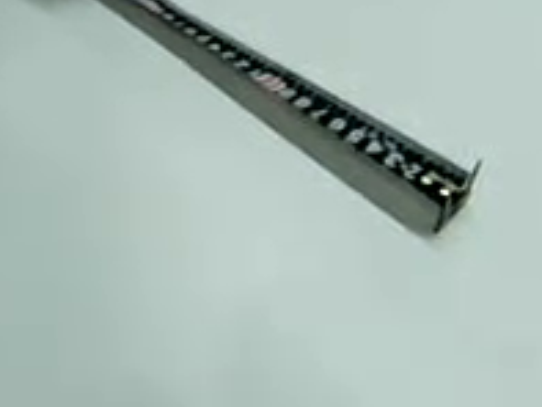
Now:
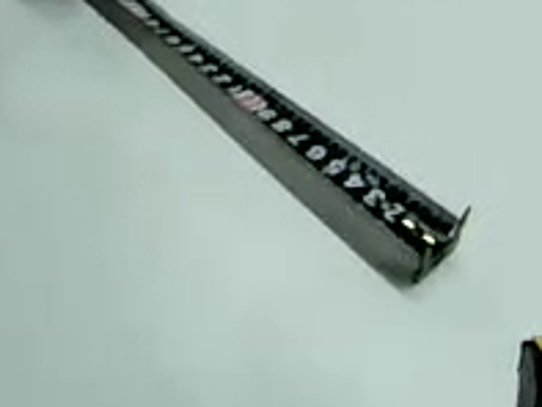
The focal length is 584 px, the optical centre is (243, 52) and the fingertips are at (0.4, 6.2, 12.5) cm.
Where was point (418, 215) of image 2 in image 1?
[435, 173]
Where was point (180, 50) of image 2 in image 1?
[197, 40]
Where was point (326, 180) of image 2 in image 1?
[348, 147]
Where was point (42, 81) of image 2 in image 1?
[59, 74]
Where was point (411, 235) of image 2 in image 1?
[430, 189]
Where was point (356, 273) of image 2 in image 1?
[381, 229]
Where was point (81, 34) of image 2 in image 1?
[95, 29]
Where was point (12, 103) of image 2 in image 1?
[31, 96]
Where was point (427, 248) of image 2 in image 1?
[445, 200]
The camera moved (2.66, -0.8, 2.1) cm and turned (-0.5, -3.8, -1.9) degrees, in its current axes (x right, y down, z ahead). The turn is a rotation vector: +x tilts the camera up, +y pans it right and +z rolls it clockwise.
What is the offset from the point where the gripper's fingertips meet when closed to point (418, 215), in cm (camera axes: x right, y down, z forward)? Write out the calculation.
Match in image 1: (435, 173)
Lens distortion: significant, but it mostly cancels in the depth
With the camera's turn undone = (435, 173) rotated by (0.5, 3.8, 1.9) degrees = (474, 178)
Parallax in x = 474 - 418 = 56 px
Pixels from centre = 474 - 243 = 231 px
Depth = (focal length * move right - pixels from centre * move ahead) / parallax = (584 * 2.66 - 231 * 2.1) / 56 = (1553.44 - 485.1) / 56 = 1068.34 / 56 = 19.1 cm
Right of the camera ~ 6.1 cm
Down from the camera ~ 5.7 cm
From the fingertips = (right, down, depth) - fingertips = (6.1, 5.7, 19.1) - (0.4, 6.2, 12.5) = (5.7, -0.5, 6.6) cm
Would the fingertips close on that exact spot? no
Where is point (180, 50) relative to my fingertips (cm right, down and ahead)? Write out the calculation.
Match in image 1: (197, 40)
Lens distortion: small
With the camera's turn undone = (197, 40) rotated by (0.5, 3.8, 1.9) degrees = (236, 34)
Parallax in x = 236 - 180 = 56 px
Pixels from centre = 236 - 243 = -7 px
Depth = (focal length * move right - pixels from centre * move ahead) / parallax = (584 * 2.66 - (-7) * 2.1) / 56 = (1553.44 - (-14.7)) / 56 = 1568.14 / 56 = 28.0 cm
Right of the camera = (x - centre x) * depth / focal length = (180 - 243) * 28.0 / 584 = -3.0 cm
Down from the camera = (y - centre y) * depth / focal length = (50 - 52) * 28.0 / 584 = -0.1 cm
From the fingertips = (right, down, depth) - fingertips = (-3.0, -0.1, 28.0) - (0.4, 6.2, 12.5) = (-3.4, -6.3, 15.5) cm
Would the fingertips close on that exact spot? no
